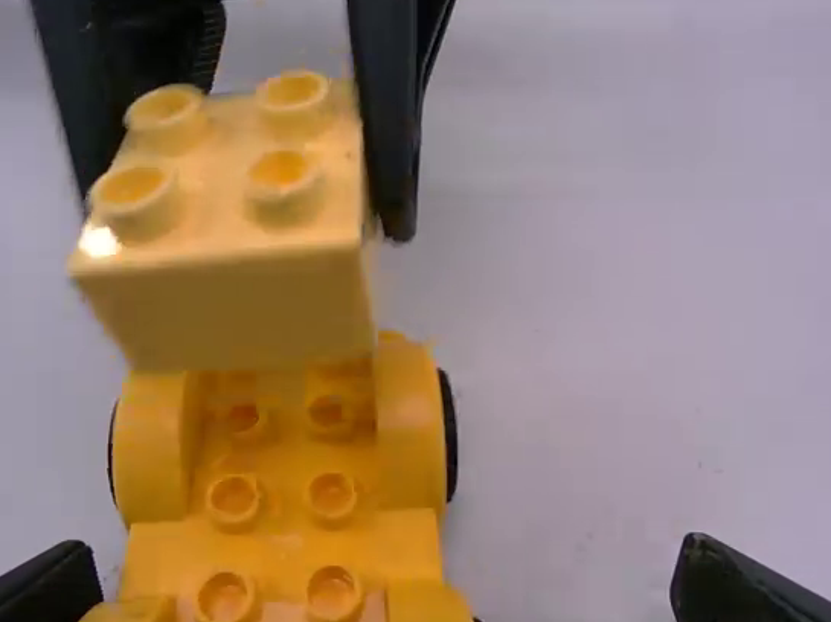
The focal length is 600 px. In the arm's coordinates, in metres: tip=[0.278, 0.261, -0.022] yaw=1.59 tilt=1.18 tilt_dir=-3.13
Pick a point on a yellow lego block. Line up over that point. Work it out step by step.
Yellow lego block: at (217, 258)
Where the gripper would land: (384, 572)
Gap right in the picture ~ -0.018 m
Gap up in the picture ~ 0.011 m
Picture right, in the arm's axes = (cos(yaw), sin(yaw)) = (cos(1.59), sin(1.59)) = (-0.019, 1.000)
Picture up, in the arm's axes = (-sin(yaw), cos(yaw)) = (-1.000, -0.019)
Move = gap right * picture right + gap up * picture up = -0.018 * (-0.019, 1.000) + 0.011 * (-1.000, -0.019) = (-0.011, -0.018) m
Goal = tip + move = (0.278, 0.261) + (-0.011, -0.018) = (0.267, 0.243) m
Length of the move = sqrt((-0.011)**2 + (-0.018)**2) = 0.021 m
Already lined up (within 0.02 m)? 0.021 >= 0.02, so no
